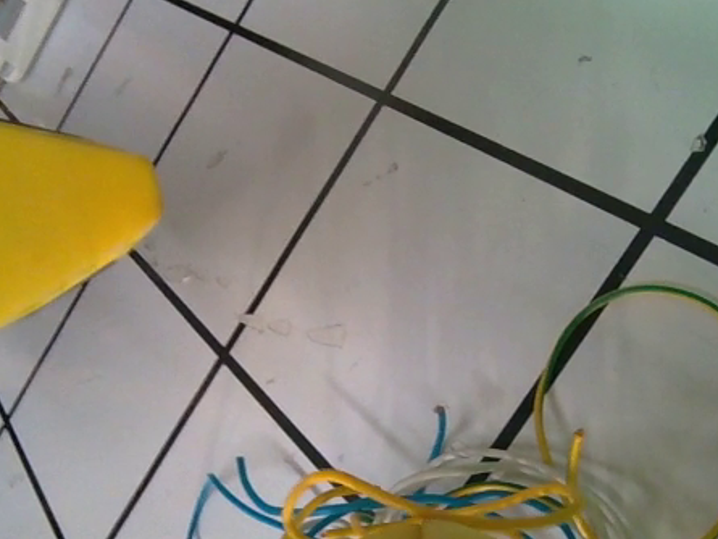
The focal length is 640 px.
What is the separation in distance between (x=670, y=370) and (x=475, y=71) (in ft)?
0.34

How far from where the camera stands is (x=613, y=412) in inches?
5.30

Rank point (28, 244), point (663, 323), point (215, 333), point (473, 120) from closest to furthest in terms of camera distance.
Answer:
point (663, 323)
point (28, 244)
point (473, 120)
point (215, 333)

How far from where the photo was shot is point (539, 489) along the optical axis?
132 millimetres

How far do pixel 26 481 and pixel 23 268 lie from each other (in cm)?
15.1

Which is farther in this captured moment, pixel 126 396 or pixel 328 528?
pixel 126 396

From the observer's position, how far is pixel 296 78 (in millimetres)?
241

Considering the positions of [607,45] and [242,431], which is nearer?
[607,45]

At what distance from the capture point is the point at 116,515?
0.741ft

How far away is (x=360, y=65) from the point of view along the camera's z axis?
0.726 ft

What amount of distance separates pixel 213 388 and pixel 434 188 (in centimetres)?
10.0

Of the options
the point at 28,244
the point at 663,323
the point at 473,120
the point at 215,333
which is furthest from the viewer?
the point at 215,333

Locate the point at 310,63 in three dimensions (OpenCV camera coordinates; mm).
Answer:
(-17, -74, 238)

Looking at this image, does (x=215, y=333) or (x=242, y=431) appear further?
(x=215, y=333)

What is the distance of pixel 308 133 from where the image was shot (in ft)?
0.74

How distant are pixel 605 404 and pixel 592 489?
19 millimetres

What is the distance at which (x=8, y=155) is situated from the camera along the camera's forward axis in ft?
0.52

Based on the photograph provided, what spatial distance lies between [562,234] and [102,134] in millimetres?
243

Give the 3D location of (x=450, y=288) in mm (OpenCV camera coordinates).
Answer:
(25, 5, 171)

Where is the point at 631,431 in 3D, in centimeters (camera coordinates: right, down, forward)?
(5.9, 3.5, 13.1)

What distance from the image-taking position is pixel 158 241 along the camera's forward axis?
10.34 inches

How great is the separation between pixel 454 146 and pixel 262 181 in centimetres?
7.9

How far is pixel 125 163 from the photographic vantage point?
161mm
